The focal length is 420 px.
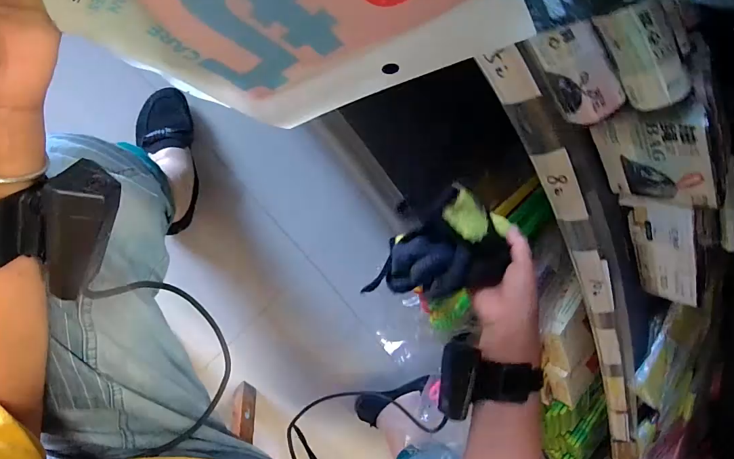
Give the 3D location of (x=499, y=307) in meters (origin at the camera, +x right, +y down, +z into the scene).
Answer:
(0.132, 0.071, 0.388)

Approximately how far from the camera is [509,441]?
12.76 inches

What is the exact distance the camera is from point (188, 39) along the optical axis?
0.525ft

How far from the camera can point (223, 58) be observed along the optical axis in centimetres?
17.5

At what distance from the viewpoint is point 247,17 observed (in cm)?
15.6

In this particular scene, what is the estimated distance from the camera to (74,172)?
0.486 feet

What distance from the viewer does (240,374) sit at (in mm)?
678

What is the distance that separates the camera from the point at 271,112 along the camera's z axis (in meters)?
0.235

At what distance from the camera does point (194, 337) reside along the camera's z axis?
2.020ft

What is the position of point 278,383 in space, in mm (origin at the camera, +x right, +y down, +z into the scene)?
(-156, 285, 719)

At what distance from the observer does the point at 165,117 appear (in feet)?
1.769

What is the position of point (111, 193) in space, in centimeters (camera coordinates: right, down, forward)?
(-10.9, -1.8, 15.6)
